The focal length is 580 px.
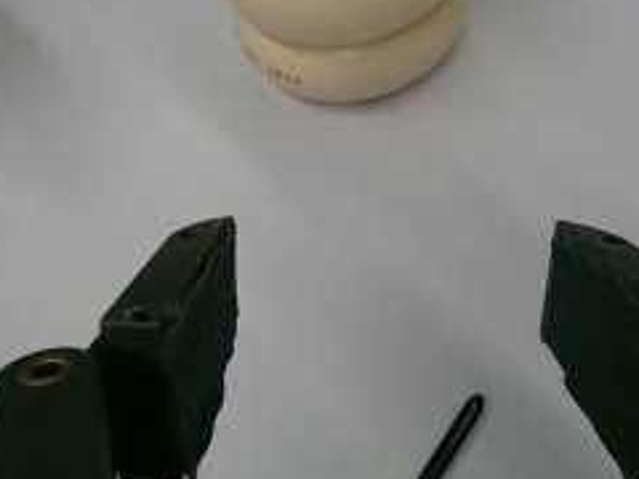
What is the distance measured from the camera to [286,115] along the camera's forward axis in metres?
0.260

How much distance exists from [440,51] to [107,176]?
158 millimetres

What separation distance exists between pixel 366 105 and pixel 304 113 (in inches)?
1.09

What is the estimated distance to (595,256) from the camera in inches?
3.38

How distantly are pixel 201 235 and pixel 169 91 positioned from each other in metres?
0.206

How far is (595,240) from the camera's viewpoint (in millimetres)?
91

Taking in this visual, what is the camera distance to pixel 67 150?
0.904 ft

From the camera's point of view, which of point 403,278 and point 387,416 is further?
point 403,278

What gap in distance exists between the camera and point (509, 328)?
0.647 feet

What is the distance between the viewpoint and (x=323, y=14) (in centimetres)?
20.6

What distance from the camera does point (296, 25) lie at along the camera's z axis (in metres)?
0.214

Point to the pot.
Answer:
(350, 3)

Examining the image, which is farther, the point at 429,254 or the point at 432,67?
the point at 432,67

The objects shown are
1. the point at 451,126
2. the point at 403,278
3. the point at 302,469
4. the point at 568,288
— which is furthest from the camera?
the point at 451,126

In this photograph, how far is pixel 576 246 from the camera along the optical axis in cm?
9.0

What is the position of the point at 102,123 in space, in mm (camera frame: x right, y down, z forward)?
(-104, -56, 279)

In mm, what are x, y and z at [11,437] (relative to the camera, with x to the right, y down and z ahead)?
(-31, 20, 59)

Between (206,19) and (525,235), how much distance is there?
198 millimetres
